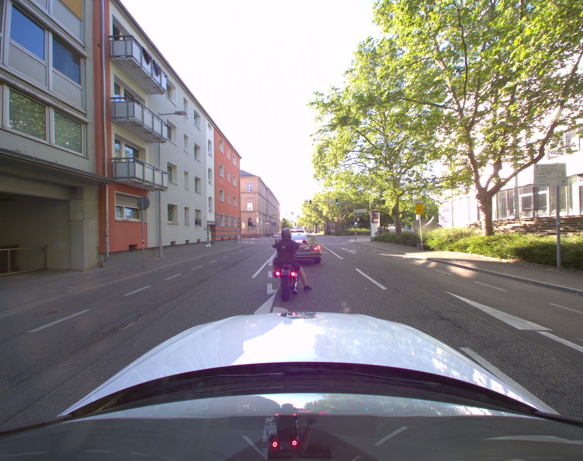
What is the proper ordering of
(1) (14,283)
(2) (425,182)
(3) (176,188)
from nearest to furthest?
(1) (14,283) → (3) (176,188) → (2) (425,182)

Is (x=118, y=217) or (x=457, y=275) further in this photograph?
(x=118, y=217)

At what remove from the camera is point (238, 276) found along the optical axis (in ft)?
24.9

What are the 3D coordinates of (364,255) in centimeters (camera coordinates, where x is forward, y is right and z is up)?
(1301, 410, -155)

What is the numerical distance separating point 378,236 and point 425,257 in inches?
510

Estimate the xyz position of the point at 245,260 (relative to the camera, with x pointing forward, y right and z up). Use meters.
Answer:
(12.05, -2.75, -1.68)

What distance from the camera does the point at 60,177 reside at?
7878 millimetres

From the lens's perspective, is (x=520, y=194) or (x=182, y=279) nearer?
(x=182, y=279)

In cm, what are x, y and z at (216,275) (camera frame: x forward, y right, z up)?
(807, -294, -169)

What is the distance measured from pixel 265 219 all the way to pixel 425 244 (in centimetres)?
4683

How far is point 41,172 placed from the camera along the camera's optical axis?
7.26 meters

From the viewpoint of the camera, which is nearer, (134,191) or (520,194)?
(134,191)

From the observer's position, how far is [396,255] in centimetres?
1312

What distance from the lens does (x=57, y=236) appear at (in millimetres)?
9056

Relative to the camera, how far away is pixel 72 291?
245 inches

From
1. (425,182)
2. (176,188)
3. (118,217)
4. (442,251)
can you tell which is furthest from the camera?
(425,182)

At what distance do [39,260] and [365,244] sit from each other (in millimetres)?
22441

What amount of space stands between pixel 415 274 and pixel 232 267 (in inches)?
283

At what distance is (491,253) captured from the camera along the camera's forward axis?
9.89 m

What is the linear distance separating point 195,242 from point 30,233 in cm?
933

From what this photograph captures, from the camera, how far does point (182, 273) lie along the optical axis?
8712 millimetres

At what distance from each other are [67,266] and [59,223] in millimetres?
1800

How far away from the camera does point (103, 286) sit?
6.79 m
